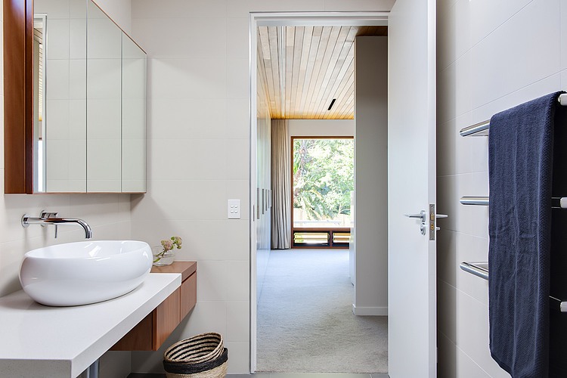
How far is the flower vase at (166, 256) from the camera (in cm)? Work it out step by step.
Opposite edges: (153, 254), (175, 254)
Physical size ≈ 12.9 cm
Apparent size = 175 - 153 = 22 px
Focal length ≈ 410 px
Distance = focal length × physical size / apparent size = 410 × 12.9 / 22 = 240.4 cm
